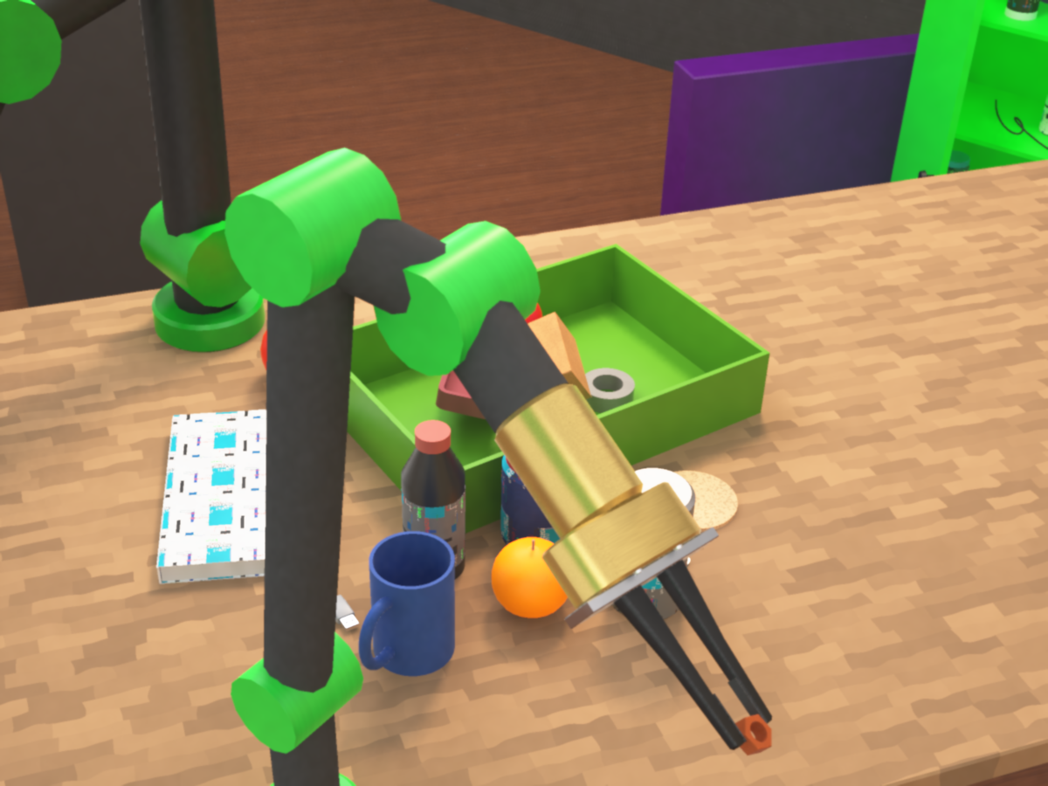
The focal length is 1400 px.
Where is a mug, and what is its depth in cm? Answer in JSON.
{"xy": [413, 611], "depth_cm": 110.2}
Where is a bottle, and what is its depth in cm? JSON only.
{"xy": [435, 489], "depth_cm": 117.1}
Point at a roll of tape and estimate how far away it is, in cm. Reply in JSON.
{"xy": [610, 382], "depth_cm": 147.2}
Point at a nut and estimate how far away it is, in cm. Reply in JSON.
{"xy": [759, 732], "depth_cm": 67.0}
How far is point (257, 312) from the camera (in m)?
1.534
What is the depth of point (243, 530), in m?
1.254
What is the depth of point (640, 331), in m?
1.571
